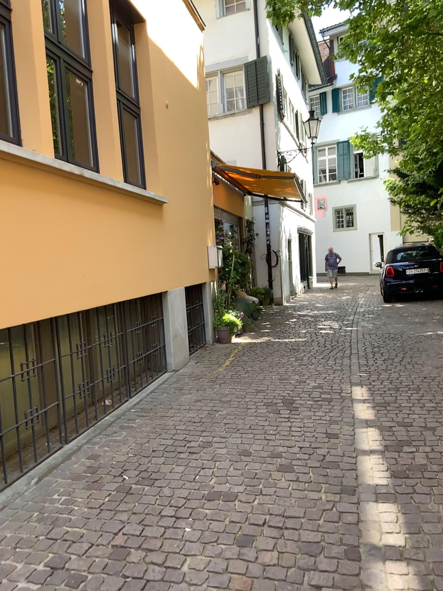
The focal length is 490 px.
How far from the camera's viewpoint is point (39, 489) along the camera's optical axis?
2.95 meters

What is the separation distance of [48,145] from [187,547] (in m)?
2.71

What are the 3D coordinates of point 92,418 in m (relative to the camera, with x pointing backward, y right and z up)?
(-4.14, -1.10, -1.05)

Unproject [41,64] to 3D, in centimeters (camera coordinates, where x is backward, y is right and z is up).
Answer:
(-337, -124, 157)

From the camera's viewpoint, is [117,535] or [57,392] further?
[57,392]

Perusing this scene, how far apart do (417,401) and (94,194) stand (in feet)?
10.8

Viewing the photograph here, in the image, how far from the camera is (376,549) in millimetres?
2275

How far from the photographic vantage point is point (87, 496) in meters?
2.87

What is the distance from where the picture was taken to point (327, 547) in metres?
2.30

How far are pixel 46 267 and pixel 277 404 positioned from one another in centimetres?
234

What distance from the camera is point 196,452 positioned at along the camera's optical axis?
343 cm

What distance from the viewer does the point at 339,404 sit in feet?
14.3

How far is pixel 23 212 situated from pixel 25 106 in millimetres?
786

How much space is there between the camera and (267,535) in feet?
7.90

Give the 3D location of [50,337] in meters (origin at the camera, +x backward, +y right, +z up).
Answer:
(-3.47, -1.21, -0.31)

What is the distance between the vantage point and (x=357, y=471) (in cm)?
305

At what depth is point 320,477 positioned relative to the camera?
9.80 feet

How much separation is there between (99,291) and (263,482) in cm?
205

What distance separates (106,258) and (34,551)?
2438 millimetres
